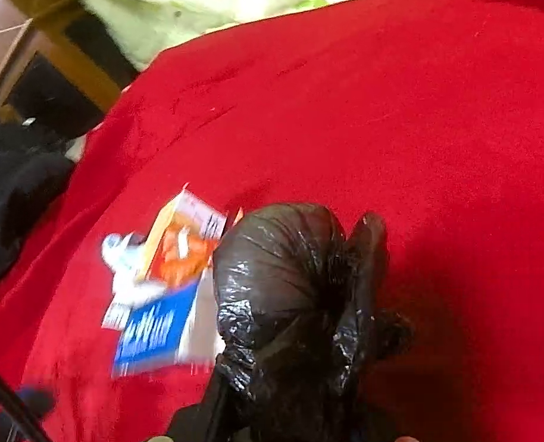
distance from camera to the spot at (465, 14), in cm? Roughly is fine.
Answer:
30 cm
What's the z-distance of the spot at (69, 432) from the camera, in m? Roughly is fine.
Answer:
0.27 m
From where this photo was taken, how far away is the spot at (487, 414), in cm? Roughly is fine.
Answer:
11 cm
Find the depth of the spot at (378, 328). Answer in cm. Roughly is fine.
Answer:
10 cm
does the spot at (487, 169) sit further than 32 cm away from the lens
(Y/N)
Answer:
N
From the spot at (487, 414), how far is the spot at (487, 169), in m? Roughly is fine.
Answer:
0.13 m
